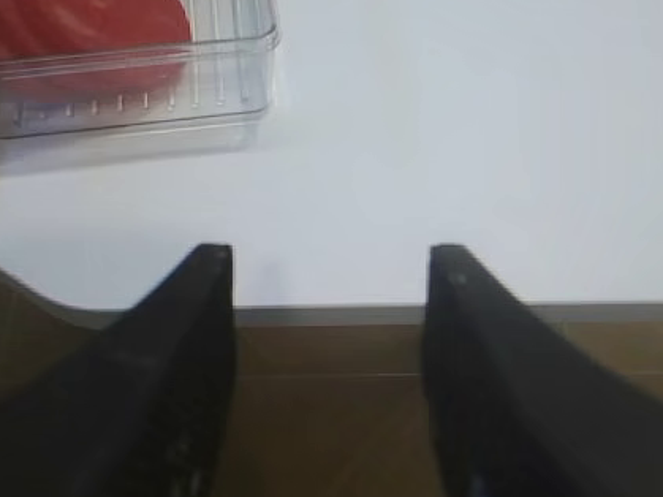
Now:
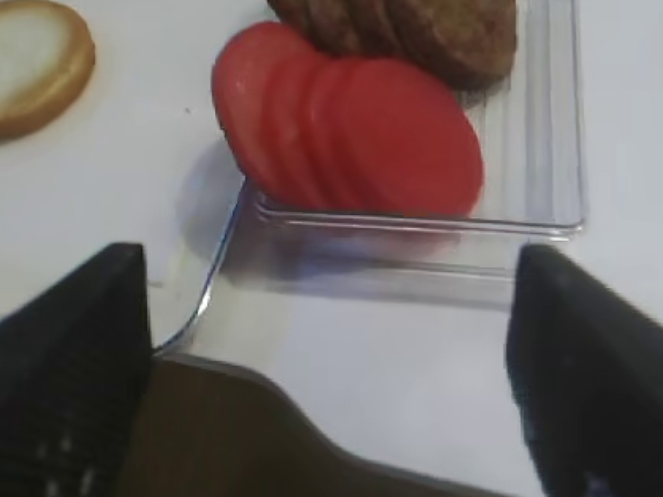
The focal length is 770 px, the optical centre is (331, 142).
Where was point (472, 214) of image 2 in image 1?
[186, 73]
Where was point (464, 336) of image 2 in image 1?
[188, 180]
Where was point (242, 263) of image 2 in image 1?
out of view
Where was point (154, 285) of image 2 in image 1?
out of view
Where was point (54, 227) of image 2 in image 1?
out of view
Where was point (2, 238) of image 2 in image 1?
out of view
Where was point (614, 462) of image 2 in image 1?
on the gripper
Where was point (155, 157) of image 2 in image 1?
out of view
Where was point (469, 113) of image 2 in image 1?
out of view
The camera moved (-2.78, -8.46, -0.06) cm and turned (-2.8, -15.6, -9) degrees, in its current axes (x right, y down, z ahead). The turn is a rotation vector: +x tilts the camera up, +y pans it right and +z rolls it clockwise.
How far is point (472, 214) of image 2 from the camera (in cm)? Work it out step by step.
Match in image 1: (186, 73)
Lens distortion: small
Without the rotation = (186, 73) rotated by (2.8, 15.6, 9) degrees = (412, 31)
Shift in y = 31 − 214 = -183 px
Pixels from centre = 31 − 142 = -111 px
Depth = (focal length × move down − pixels from centre × move ahead) / shift = (770 × (-8.46) − (-111) × (-0.06)) / (-183) = (-6514.2 − 6.66) / (-183) = -6520.86 / (-183) = 35.6 cm
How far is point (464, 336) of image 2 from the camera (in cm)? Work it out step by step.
Match in image 1: (188, 180)
Lens distortion: small
Without the rotation = (188, 180) rotated by (2.8, 15.6, 9) degrees = (397, 136)
Shift in y = 136 − 336 = -200 px
Pixels from centre = 136 − 142 = -6 px
Depth = (focal length × move down − pixels from centre × move ahead) / shift = (770 × (-8.46) − (-6) × (-0.06)) / (-200) = (-6514.2 − 0.36) / (-200) = -6514.56 / (-200) = 32.6 cm
